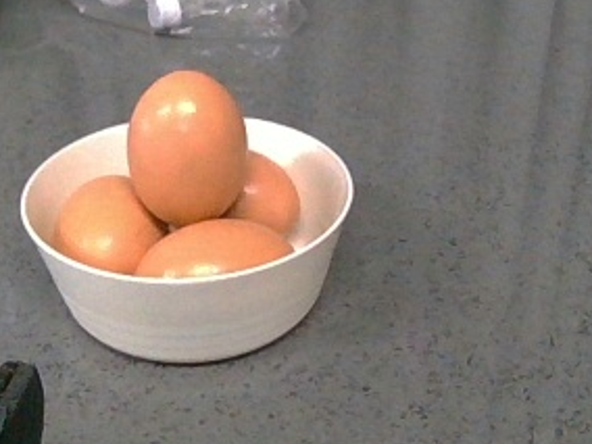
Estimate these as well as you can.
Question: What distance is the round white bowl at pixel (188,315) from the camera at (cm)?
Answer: 26.5 cm

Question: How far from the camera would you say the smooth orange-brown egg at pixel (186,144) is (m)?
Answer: 0.281 m

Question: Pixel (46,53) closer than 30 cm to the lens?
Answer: no

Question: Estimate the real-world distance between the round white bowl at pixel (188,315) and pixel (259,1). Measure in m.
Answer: 0.365 m

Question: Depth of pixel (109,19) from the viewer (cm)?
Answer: 60.1 cm

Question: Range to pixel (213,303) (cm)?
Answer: 26.2 cm

